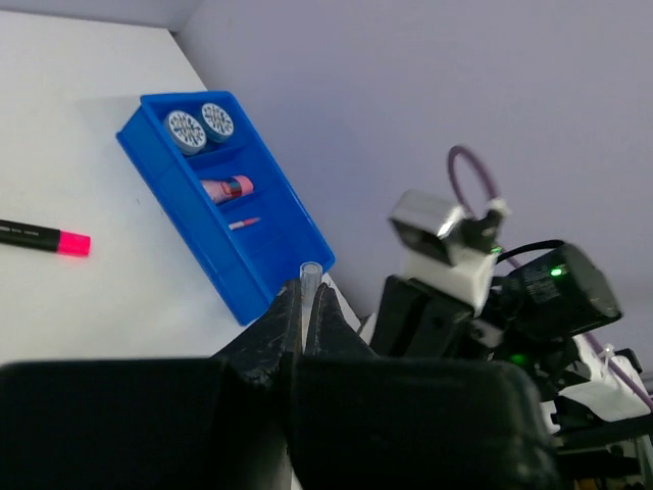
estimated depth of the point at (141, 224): 542 millimeters.
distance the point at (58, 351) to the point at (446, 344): 387 millimeters.
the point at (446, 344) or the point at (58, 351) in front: The point at (446, 344).
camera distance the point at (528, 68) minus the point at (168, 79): -108 millimeters.
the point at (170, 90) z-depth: 697 millimeters.
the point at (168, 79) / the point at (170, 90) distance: 28 millimeters.
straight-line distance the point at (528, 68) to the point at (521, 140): 106 millimeters.
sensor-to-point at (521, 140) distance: 640 millimeters.
